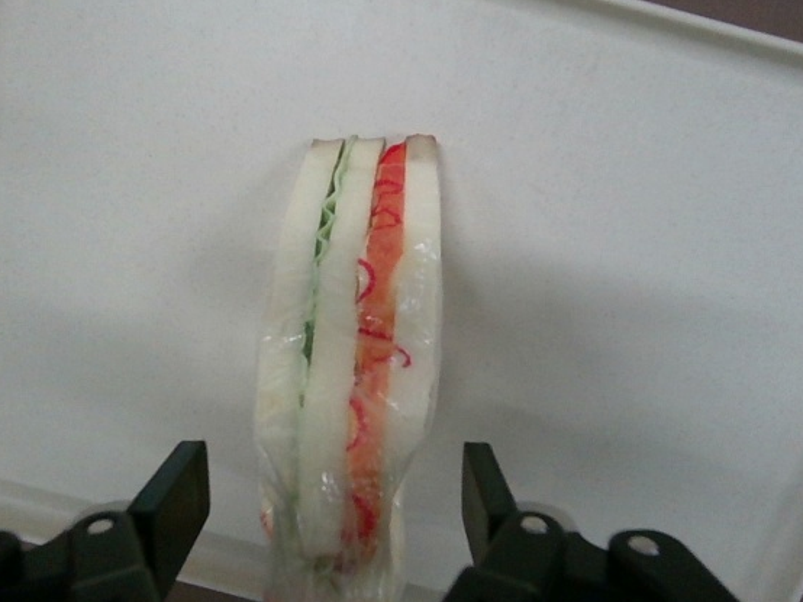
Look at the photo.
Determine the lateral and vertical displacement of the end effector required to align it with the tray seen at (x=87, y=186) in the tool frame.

Shift 10.1 cm to the left and 7.9 cm up.

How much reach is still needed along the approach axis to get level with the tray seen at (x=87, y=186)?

Still 6.9 cm.

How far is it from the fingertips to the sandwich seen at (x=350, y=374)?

I'd put it at 2.8 cm.

